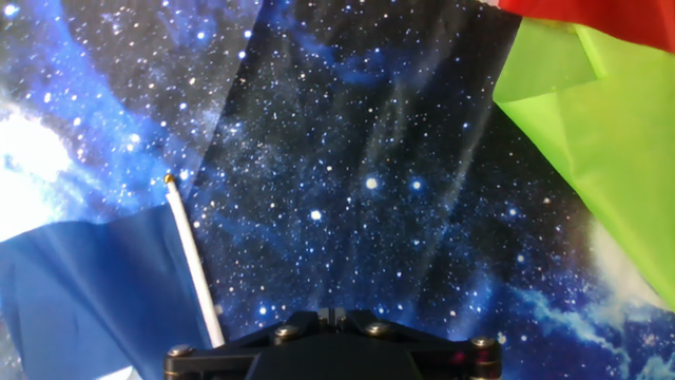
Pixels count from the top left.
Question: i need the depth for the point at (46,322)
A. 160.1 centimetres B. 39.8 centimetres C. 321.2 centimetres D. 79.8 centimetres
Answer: B

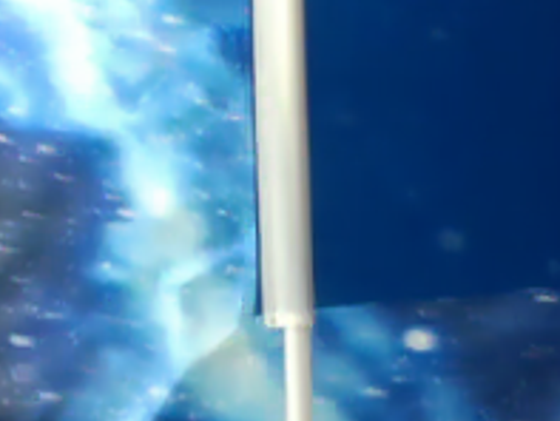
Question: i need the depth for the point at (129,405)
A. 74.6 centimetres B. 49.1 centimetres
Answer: B

